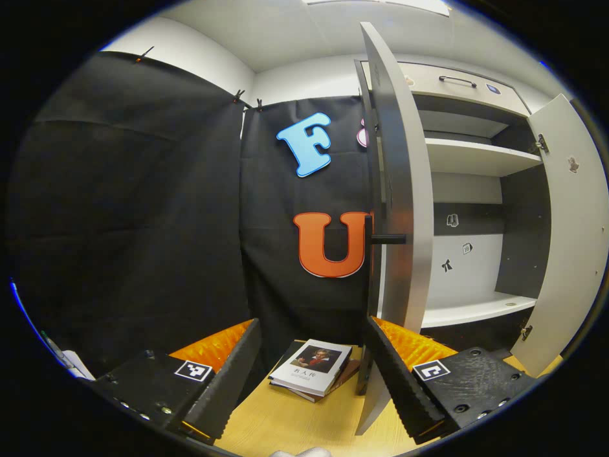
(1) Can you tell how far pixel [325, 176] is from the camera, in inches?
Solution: ~33.5 in
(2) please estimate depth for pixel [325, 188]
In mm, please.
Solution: ~850 mm
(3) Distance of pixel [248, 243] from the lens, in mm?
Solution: ~930 mm
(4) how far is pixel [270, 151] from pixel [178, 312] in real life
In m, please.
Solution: ~0.884 m
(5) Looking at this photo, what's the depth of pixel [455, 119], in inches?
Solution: ~15.3 in
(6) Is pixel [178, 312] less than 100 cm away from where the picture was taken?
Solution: Yes
